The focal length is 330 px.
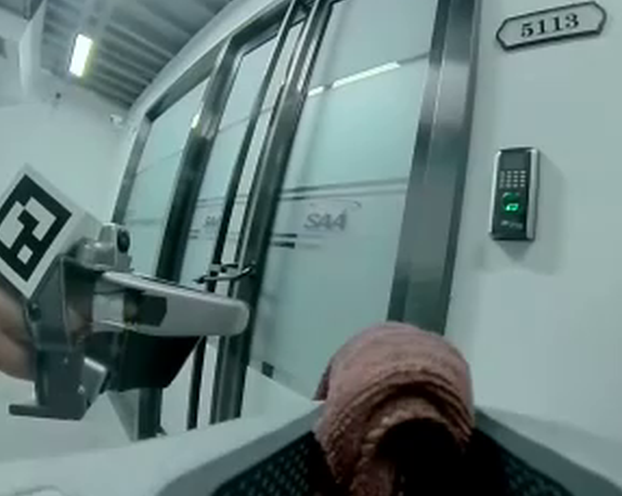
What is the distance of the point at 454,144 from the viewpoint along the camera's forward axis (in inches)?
25.36

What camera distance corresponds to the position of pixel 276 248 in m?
1.216

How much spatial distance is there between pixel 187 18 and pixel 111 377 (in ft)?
13.065

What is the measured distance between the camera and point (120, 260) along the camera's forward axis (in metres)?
0.259

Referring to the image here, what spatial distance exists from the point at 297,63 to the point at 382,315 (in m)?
1.064

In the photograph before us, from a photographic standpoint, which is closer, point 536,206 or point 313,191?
point 536,206

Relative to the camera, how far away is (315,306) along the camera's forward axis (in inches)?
39.08

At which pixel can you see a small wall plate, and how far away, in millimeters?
(553, 24), 528 millimeters

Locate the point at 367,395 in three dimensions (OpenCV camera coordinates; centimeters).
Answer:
(1.2, 3.4, 7.2)

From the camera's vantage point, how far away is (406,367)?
74 millimetres

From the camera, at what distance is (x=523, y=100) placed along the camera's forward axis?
0.567m

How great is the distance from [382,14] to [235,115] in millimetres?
1023

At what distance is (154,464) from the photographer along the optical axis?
0.194 ft

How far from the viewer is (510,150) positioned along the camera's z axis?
0.543 metres

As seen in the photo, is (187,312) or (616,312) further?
(616,312)

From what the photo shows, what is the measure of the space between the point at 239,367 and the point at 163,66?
4320mm

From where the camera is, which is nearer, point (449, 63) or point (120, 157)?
point (449, 63)

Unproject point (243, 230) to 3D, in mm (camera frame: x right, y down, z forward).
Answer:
(-247, -63, 1230)
